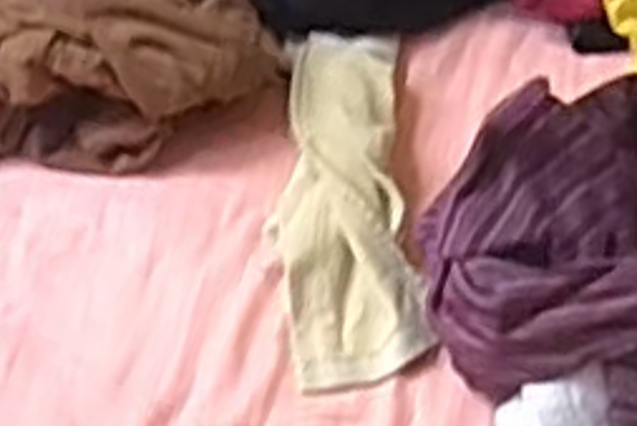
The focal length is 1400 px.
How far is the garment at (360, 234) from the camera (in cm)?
82.7
